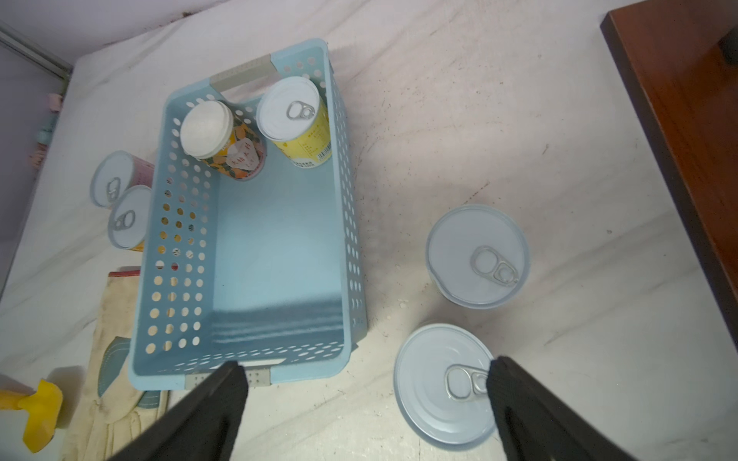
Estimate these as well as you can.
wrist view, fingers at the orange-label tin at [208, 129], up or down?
Up
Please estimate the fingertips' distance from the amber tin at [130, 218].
About 362 millimeters
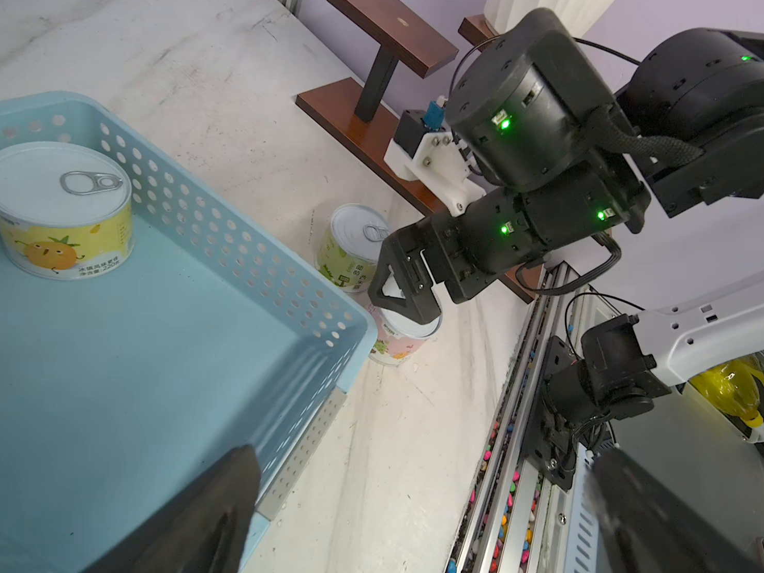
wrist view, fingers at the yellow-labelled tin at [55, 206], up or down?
Up
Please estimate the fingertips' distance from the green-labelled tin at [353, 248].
About 284 millimeters
